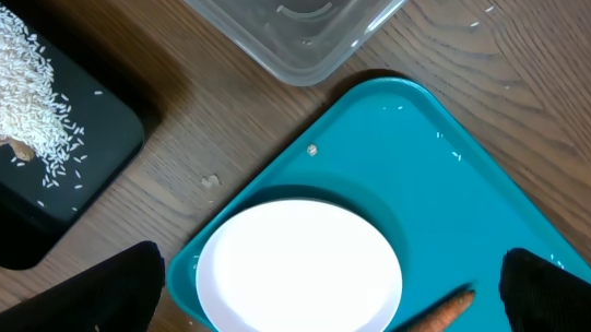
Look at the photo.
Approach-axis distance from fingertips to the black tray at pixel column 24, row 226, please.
17.2 cm.
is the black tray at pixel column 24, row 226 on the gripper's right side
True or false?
False.
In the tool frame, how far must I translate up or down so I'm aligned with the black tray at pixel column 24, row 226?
13.6 cm down.
